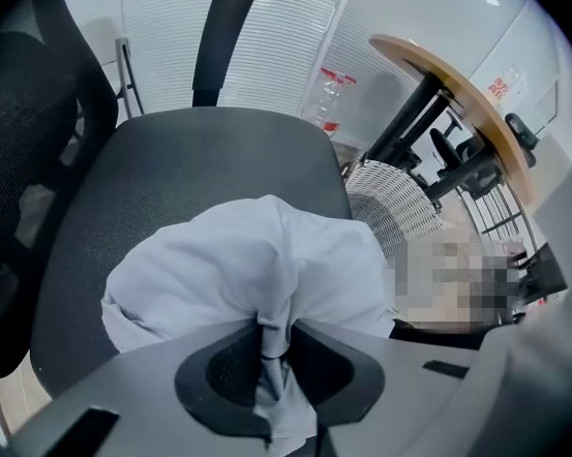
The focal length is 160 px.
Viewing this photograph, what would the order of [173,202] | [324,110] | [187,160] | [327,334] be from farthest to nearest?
1. [324,110]
2. [187,160]
3. [173,202]
4. [327,334]

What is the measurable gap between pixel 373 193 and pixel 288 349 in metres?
0.58

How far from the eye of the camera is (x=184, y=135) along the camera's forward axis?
202mm

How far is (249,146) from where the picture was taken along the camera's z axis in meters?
0.22

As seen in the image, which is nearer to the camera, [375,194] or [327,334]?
[327,334]

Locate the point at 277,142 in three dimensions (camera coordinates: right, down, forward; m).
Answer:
(-0.012, -0.139, 0.236)

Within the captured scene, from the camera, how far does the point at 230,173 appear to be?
0.19 metres

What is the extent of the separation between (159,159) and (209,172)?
0.278 ft

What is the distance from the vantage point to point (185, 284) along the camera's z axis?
0.10m

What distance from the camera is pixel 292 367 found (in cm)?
8.9

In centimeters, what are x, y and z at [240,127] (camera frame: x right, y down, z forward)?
(-7.2, -16.8, 23.1)

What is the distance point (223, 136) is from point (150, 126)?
14.9 centimetres

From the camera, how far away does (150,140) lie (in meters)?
0.19

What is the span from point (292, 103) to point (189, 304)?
123.8cm

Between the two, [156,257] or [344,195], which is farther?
[344,195]

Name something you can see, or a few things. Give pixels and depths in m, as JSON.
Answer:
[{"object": "basket", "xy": [395, 212], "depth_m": 0.526}, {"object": "cloth", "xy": [272, 359], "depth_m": 0.088}]

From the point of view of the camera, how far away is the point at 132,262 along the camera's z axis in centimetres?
9.4

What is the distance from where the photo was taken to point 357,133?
1.16 metres
